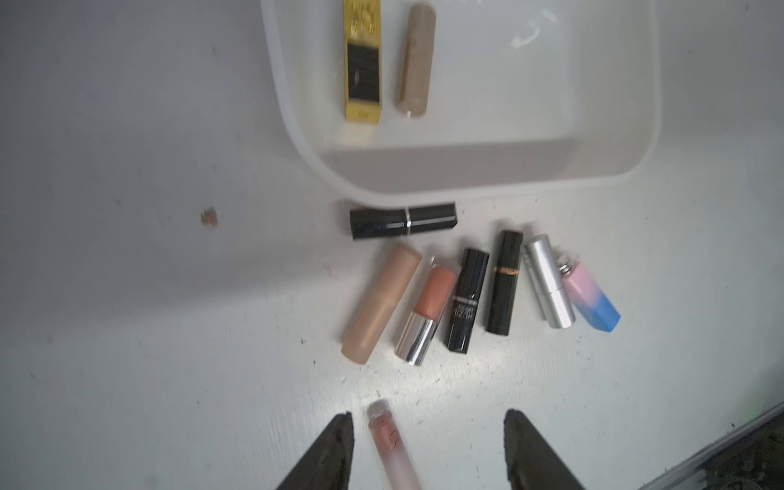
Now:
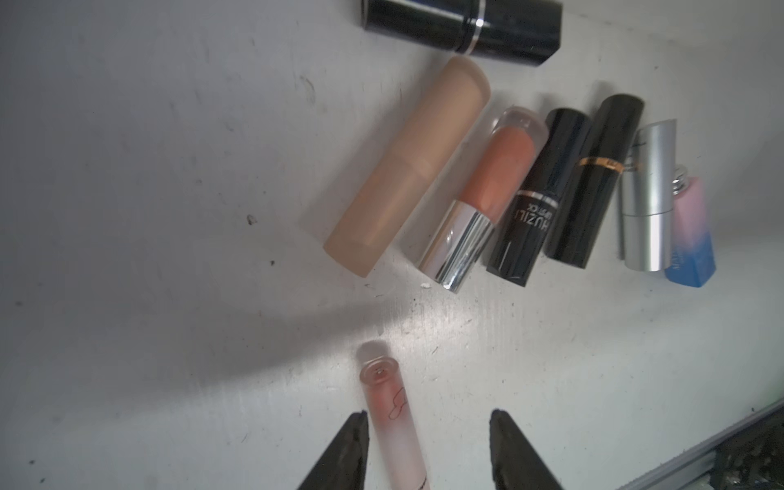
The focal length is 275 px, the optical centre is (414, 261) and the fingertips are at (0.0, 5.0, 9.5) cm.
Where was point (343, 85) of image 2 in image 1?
[345, 264]
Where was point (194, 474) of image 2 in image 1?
out of view
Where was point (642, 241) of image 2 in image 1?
[551, 308]
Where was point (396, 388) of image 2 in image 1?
[391, 429]
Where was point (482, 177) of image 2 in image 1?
[425, 297]
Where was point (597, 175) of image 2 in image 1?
[503, 278]
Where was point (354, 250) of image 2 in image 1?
[356, 351]
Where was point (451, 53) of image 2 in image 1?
[400, 237]
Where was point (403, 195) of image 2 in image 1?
[380, 317]
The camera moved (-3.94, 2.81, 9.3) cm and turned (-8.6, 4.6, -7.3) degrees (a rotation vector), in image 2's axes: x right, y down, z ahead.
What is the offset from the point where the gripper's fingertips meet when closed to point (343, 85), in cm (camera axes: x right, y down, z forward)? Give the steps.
In image 1: (345, 264)
Lens distortion: small
Corrected for the turn = (345, 264) rotated by (8.6, -4.6, 7.3) degrees = (323, 212)
Disparity in y = 212 - 85 = 127 px
Pixels from centre = 212 - 261 = -49 px
Depth = (focal length * move down - pixels from centre * move ahead) / disparity = (275 * 2.81 - (-49) * 9.3) / 127 = (772.75 - (-455.7)) / 127 = 1228.45 / 127 = 9.7 cm
Right of the camera ≈ -2.5 cm
Down from the camera ≈ -5.9 cm
From the fingertips = (right, down, depth) - fingertips = (-2.5, -5.9, 9.7) - (0.0, 5.0, 9.5) = (-2.5, -10.9, 0.2) cm
Between the fingers? no
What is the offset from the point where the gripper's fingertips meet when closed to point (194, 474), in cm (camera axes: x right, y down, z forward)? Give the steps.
In image 1: out of view, so can't triangulate
Depth by eye ≈ 11.8 cm
Right of the camera ≈ -9.6 cm
Down from the camera ≈ 8.6 cm
From the fingertips = (right, down, depth) - fingertips = (-9.6, 8.6, 11.8) - (0.0, 5.0, 9.5) = (-9.6, 3.6, 2.3) cm
Between the fingers? no
